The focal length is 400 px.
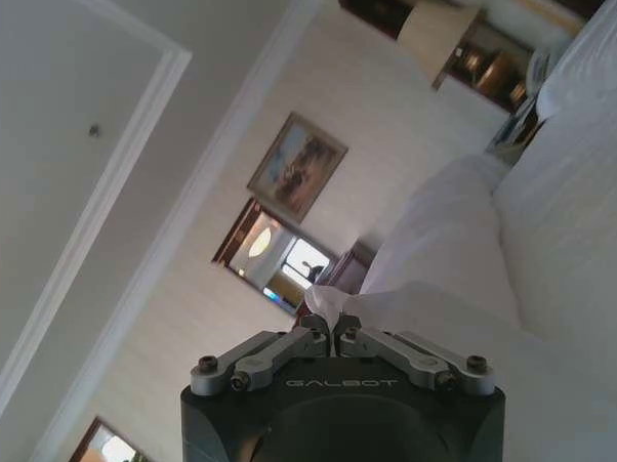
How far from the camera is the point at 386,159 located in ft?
11.145

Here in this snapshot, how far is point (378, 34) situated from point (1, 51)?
261.4 cm

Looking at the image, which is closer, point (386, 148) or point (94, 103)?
point (94, 103)

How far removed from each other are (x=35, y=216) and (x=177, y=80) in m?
1.256

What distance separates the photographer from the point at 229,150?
3.668m

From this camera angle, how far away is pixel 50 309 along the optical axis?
306.2 centimetres

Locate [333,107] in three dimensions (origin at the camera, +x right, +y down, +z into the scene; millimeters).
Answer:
(215, -1067, 3439)

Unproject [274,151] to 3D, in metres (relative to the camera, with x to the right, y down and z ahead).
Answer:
(-0.308, -0.717, 3.589)

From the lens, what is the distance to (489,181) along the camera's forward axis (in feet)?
4.908

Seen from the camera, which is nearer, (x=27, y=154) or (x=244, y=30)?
(x=27, y=154)

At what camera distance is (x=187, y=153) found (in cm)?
339.4

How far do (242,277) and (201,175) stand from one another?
3.350 feet

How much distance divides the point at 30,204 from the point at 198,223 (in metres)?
1.588

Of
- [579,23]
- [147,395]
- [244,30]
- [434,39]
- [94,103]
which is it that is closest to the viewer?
[579,23]

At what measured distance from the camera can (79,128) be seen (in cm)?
235.5

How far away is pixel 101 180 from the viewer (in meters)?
2.811

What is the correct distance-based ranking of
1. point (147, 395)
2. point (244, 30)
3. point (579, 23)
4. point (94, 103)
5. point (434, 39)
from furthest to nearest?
point (147, 395) > point (244, 30) > point (94, 103) > point (434, 39) > point (579, 23)

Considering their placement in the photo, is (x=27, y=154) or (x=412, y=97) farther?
(x=412, y=97)

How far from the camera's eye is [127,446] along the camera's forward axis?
4281mm

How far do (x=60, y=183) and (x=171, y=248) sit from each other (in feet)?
4.914

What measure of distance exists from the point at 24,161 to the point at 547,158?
2.445m

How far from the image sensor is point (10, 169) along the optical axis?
2.100 meters

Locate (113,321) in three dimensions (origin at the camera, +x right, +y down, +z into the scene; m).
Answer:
(-1.971, 0.910, 4.026)
